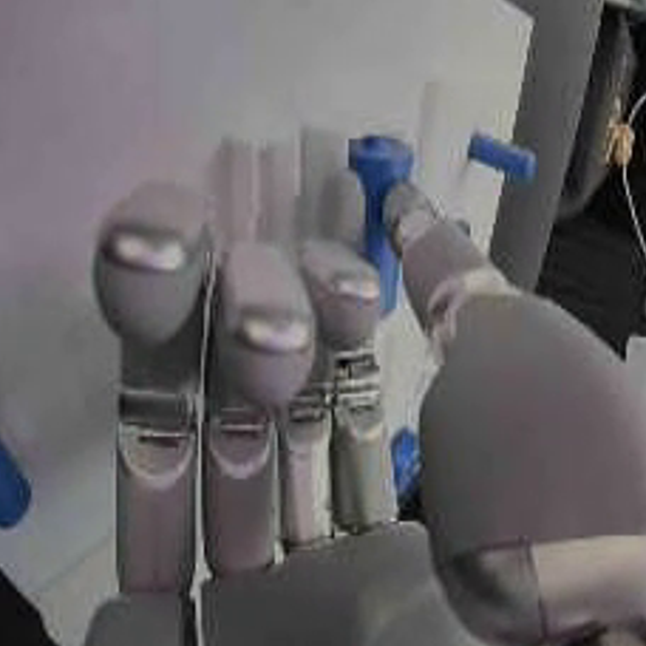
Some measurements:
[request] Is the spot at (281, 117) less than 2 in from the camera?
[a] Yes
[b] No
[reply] [b] No
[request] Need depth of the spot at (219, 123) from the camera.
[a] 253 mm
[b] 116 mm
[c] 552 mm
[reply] [b] 116 mm
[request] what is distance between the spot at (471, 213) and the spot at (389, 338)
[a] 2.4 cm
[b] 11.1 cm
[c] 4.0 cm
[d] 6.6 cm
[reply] [b] 11.1 cm
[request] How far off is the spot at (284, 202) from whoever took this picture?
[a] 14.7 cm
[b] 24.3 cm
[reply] [a] 14.7 cm
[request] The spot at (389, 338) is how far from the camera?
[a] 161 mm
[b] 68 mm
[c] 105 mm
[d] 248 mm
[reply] [d] 248 mm
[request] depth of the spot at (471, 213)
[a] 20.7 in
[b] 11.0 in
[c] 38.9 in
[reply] [b] 11.0 in
